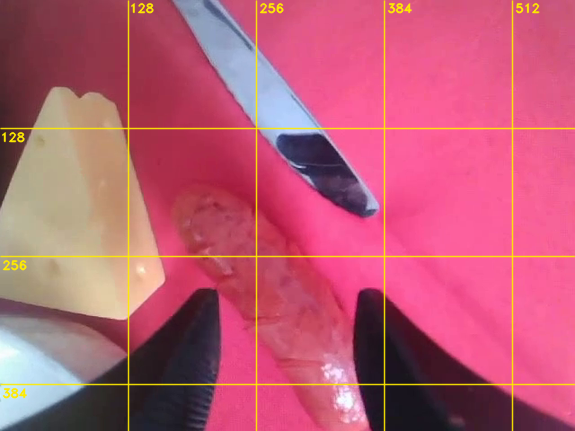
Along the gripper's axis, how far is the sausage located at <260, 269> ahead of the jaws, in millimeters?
In the gripper's forward direction, the gap from the tips to the sausage located at <260, 269> measures 17 mm.
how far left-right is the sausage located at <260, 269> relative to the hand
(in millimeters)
Measured sideways from the fingers, the position of the sausage located at <260, 269> is 7 mm to the left.
